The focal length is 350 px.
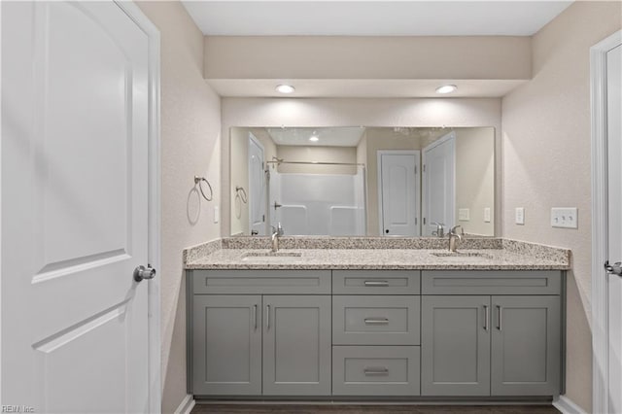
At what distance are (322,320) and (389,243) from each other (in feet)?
3.06

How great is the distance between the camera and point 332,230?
270 cm

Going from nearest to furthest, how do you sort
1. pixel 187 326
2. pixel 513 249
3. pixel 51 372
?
pixel 51 372
pixel 187 326
pixel 513 249

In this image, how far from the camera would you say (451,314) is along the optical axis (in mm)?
2012

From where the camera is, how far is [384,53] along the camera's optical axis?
90.5 inches

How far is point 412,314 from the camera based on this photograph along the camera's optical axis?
201 cm

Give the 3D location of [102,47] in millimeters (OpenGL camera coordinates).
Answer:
(-748, 574, -1240)

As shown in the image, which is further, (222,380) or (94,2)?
(222,380)

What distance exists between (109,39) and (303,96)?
1543 mm

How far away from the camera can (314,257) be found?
232 cm

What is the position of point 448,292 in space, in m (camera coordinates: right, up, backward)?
(0.80, -0.50, -2.01)

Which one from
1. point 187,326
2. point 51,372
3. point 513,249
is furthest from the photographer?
point 513,249

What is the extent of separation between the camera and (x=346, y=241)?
2.69 m

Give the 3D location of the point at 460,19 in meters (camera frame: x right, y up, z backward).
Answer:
(0.91, 1.15, -2.12)

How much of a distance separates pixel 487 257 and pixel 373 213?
864mm

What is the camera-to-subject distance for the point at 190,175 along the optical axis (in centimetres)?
204

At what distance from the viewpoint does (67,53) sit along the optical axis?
3.51 feet

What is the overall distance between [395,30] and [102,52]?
5.69 ft

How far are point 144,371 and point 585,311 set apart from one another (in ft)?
7.42

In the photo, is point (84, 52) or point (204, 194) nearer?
point (84, 52)

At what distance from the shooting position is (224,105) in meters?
2.66

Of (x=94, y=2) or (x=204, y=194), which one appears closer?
(x=94, y=2)

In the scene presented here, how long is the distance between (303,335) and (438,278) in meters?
0.86
